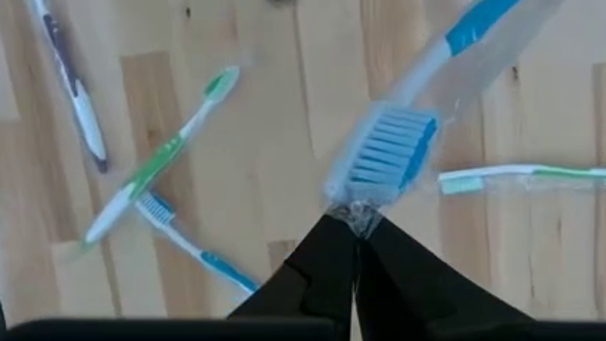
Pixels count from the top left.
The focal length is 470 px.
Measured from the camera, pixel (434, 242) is 14 inches away.
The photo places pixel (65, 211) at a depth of 15 inches.
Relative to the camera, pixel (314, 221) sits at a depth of 14 inches.
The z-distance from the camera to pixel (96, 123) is 14 inches.
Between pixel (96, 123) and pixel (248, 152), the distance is 5 inches.
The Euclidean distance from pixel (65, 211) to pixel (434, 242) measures 11 inches.
